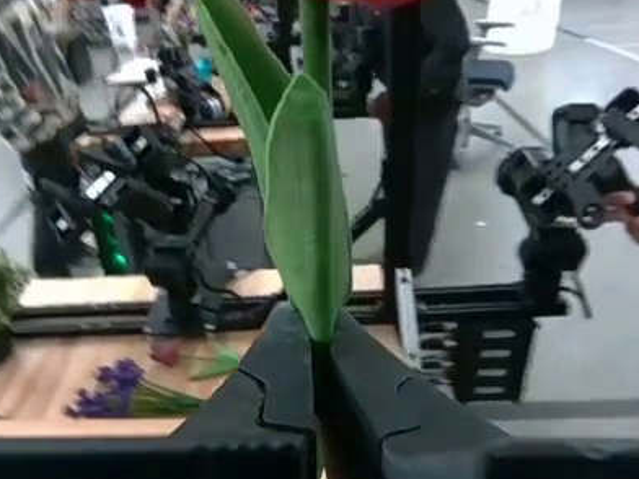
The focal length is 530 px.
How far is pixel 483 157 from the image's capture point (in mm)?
3637

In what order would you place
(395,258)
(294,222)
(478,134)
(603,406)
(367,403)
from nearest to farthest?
(367,403) → (294,222) → (395,258) → (603,406) → (478,134)

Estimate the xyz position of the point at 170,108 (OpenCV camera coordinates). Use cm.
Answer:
(-53.5, -46.9, 184.1)

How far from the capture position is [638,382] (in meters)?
1.922

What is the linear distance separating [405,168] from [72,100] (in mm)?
1708

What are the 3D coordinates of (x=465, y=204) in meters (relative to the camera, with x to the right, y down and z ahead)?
(0.818, -0.199, 3.091)

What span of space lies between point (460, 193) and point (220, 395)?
327.0 cm

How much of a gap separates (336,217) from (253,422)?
0.044 m

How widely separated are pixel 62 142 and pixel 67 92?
0.648ft

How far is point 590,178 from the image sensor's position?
2.146 ft

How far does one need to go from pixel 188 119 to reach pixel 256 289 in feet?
3.362

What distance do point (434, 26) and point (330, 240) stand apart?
5.624 feet

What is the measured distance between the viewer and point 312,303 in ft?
0.312

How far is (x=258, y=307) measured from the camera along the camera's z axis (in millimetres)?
901

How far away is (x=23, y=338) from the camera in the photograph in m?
0.894

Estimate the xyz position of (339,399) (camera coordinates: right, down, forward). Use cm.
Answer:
(0.3, 2.4, 8.0)

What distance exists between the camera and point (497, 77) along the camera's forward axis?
339.1 cm

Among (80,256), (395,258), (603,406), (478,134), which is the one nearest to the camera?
(395,258)

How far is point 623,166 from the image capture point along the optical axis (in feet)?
2.175

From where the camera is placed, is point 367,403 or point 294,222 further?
point 294,222

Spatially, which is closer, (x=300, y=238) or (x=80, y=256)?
(x=300, y=238)

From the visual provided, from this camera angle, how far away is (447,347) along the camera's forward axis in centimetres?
93.0

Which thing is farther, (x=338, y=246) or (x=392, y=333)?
(x=392, y=333)
